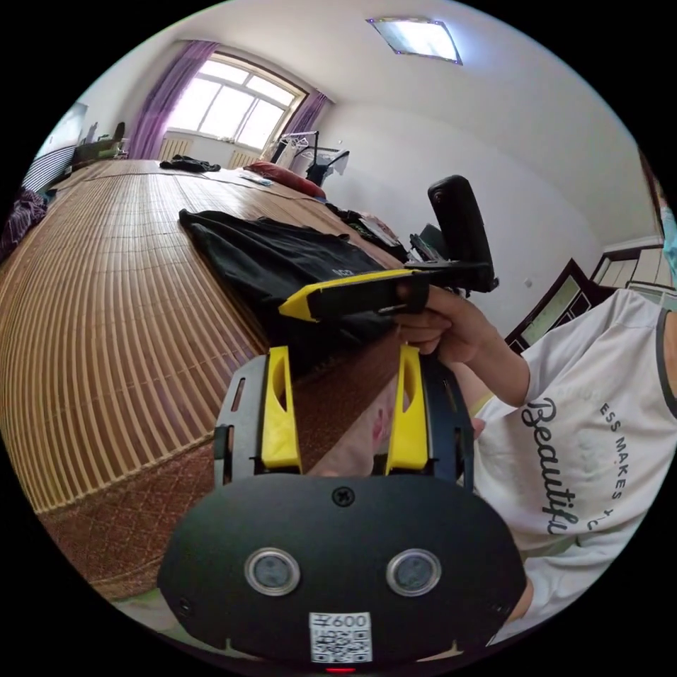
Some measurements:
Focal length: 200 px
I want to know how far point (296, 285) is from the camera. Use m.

I'd say 0.443 metres.

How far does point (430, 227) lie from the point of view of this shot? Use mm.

Depth: 2989 millimetres.

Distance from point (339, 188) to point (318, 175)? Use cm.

86.2 centimetres

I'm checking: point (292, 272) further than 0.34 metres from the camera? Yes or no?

yes

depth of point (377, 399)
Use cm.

The camera is 38.2 centimetres from point (377, 399).

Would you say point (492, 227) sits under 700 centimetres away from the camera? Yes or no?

yes

